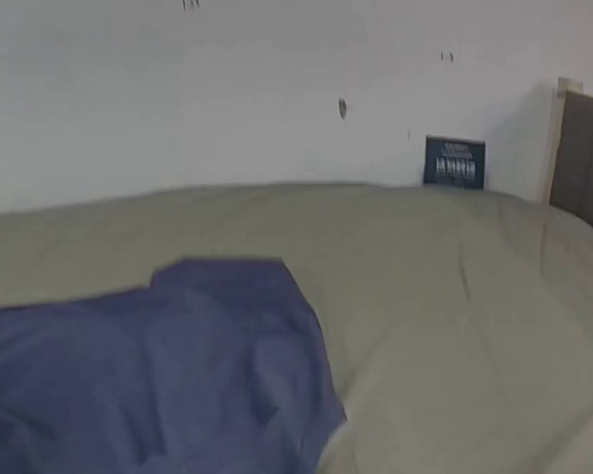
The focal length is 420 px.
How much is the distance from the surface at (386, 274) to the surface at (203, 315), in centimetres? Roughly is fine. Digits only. 27
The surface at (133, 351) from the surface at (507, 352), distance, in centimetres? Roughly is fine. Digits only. 42
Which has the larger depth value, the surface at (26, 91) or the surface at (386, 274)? surface at (26, 91)
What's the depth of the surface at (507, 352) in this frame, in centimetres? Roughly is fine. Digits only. 45
